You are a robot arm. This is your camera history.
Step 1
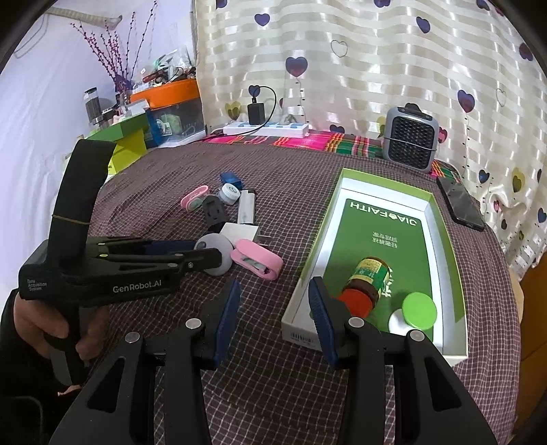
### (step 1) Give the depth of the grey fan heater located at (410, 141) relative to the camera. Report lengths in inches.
12.8

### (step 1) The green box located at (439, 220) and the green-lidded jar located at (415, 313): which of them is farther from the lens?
green box

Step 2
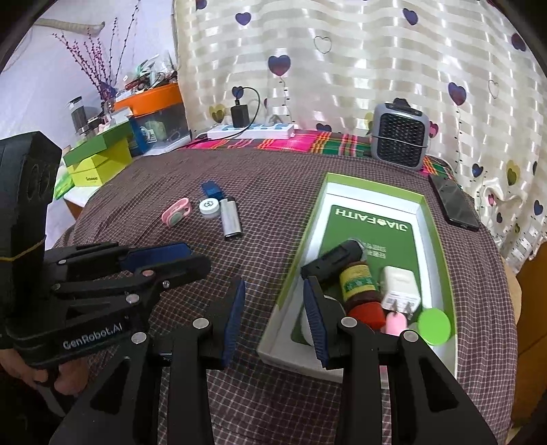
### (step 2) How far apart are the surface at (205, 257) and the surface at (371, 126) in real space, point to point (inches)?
22.1

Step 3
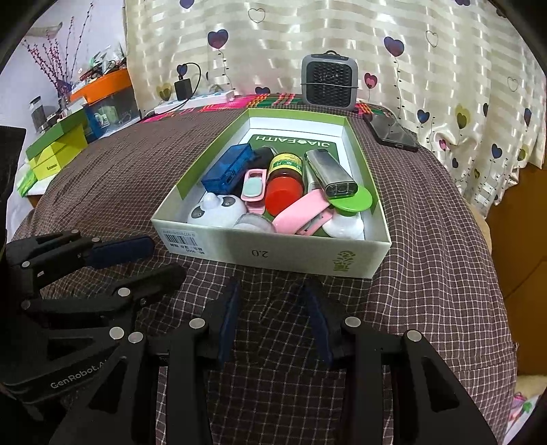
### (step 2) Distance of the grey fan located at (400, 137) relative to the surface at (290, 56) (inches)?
13.8

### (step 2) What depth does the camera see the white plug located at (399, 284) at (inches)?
5.8

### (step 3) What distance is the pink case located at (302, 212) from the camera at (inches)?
5.3

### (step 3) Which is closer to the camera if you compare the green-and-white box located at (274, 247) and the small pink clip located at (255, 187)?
green-and-white box

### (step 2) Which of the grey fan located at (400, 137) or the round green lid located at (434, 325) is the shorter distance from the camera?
round green lid

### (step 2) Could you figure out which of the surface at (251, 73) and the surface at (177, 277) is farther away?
surface at (251, 73)

